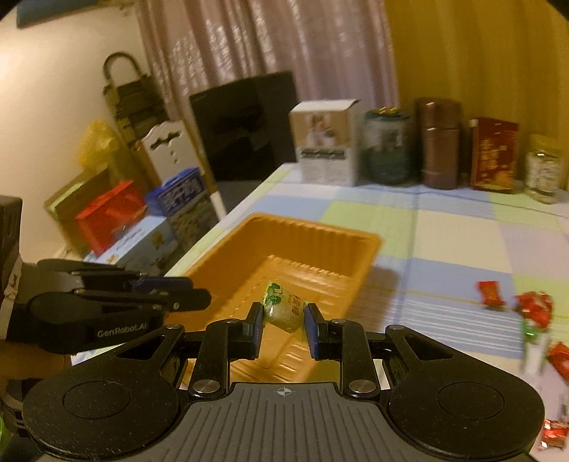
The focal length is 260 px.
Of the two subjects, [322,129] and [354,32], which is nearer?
[322,129]

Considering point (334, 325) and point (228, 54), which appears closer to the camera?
point (334, 325)

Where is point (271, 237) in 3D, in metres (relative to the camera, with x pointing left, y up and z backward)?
(0.018, 0.014, -0.424)

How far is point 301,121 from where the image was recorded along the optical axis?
54.1cm

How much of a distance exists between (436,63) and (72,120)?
2.13 m

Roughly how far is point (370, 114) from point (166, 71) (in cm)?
195.1

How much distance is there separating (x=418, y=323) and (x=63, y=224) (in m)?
1.59

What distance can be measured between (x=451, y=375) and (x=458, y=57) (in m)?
0.66

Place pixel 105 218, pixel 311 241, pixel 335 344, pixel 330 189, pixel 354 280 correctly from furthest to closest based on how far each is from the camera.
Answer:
pixel 105 218 → pixel 330 189 → pixel 311 241 → pixel 354 280 → pixel 335 344

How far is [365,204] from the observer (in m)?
0.52

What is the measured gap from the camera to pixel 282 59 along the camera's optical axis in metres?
1.32

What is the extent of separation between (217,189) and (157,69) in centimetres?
157.2

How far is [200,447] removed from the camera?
38 millimetres

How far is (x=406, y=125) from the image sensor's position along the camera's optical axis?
1.582 ft

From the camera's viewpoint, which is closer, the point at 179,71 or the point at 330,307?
the point at 330,307

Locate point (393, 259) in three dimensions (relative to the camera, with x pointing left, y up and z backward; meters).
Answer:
(-0.167, -0.021, -0.380)

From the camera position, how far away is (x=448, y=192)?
49.4 cm

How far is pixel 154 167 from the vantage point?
1234mm

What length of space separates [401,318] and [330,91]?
56.28 inches

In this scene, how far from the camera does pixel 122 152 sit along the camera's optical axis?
1629 mm

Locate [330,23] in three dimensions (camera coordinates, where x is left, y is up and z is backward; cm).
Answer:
(-25.6, 120.4, -105.0)

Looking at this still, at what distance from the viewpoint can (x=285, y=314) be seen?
0.14 m

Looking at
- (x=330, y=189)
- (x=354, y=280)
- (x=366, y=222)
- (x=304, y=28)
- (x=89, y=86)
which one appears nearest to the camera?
(x=354, y=280)
